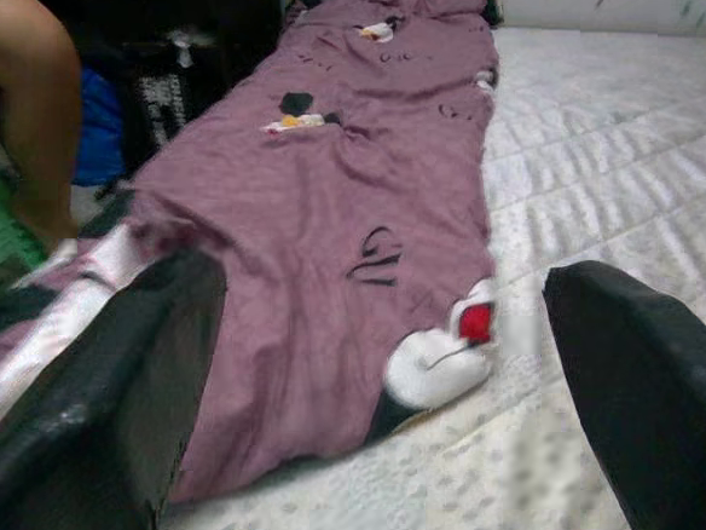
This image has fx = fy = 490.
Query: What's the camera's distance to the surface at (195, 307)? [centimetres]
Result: 8.3 centimetres
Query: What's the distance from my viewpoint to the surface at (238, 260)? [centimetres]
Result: 32.0 centimetres
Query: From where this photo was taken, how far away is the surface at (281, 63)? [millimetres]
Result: 846 millimetres
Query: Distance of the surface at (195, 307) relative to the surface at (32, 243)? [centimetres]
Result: 110.0 centimetres
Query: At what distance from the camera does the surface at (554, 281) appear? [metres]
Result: 0.103 metres
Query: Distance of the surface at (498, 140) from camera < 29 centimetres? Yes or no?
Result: No
